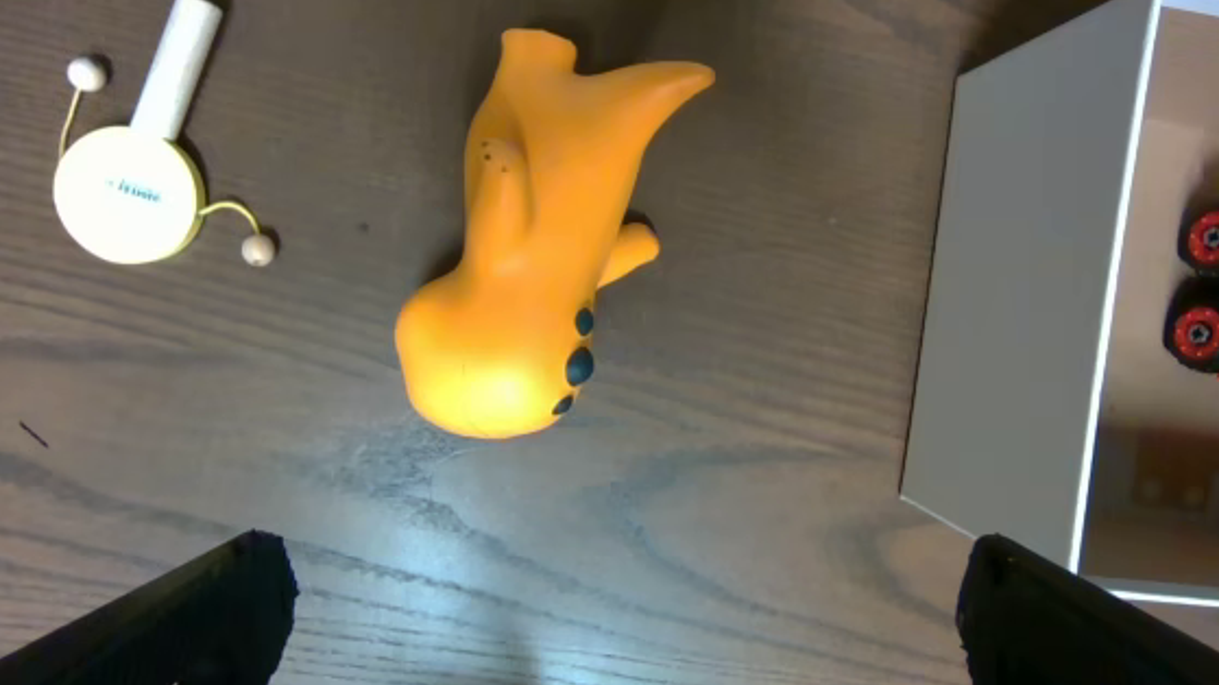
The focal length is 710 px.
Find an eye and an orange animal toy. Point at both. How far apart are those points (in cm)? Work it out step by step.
Eye: at (578, 363), depth ≈ 23.4 cm
Orange animal toy: at (496, 321), depth ≈ 22.6 cm
Difference in the image plane ≈ 2.9 cm
Depth difference = 23.4 − 22.6 = 0.8 cm
Distance = √(difference in the image plane² + depth difference²) = √(2.9² + 0.8²) = 3.0 cm
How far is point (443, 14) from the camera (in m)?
0.280
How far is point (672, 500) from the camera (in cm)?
30.2
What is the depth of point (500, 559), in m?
0.294
